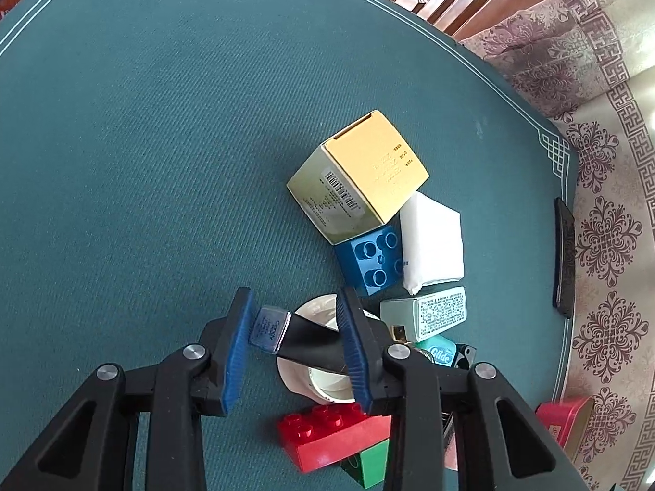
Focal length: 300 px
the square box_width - 1.7 in
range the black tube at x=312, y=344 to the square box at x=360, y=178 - 2.7 in
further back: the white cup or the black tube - the white cup
